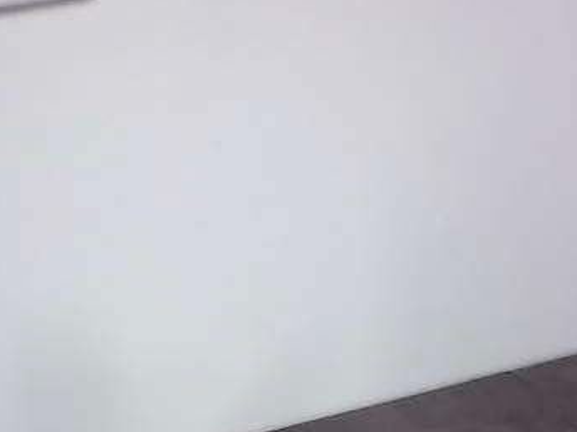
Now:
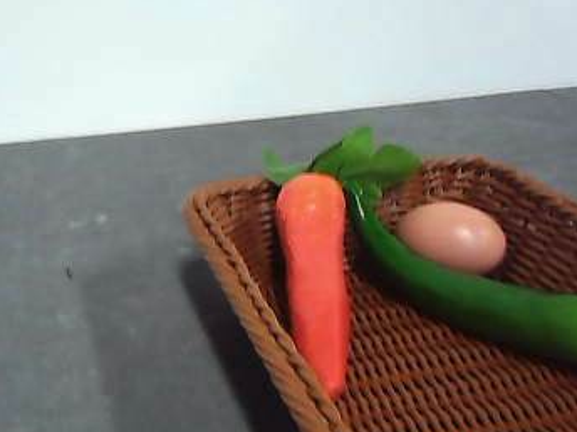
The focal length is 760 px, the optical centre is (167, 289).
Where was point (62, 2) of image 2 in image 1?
[81, 375]
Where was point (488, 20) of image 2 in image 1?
[453, 326]
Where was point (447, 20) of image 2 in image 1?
[416, 332]
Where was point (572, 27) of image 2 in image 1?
[528, 318]
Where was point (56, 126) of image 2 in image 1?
out of view
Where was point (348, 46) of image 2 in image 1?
[332, 364]
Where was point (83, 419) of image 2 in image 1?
out of view
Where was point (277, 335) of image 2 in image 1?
out of view
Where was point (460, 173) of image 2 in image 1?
out of view
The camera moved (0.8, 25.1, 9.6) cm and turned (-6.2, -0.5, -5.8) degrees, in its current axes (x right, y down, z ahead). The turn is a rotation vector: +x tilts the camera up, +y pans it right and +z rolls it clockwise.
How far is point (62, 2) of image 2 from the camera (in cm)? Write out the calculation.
Match in image 1: (81, 375)
Lens distortion: small
Corrected for the turn = (81, 375) rotated by (6.2, 0.5, 5.8) degrees = (84, 284)
Parallax in y = 284 - 2 = 282 px
Pixels from centre = 284 - 289 = -5 px
Depth = (focal length · move down - pixels from centre · move ahead) / parallax = (760 · 25.1 - (-5) · 9.6) / 282 = (19076 - (-48)) / 282 = 19124 / 282 = 67.8 cm
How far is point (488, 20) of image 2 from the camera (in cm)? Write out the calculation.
Match in image 1: (453, 326)
Lens distortion: small
Corrected for the turn = (453, 326) rotated by (6.2, 0.5, 5.8) degrees = (459, 273)
Parallax in y = 273 - 20 = 253 px
Pixels from centre = 273 - 289 = -16 px
Depth = (focal length · move down - pixels from centre · move ahead) / parallax = (760 · 25.1 - (-16) · 9.6) / 253 = (19076 - (-153.6)) / 253 = 19229.6 / 253 = 76.0 cm
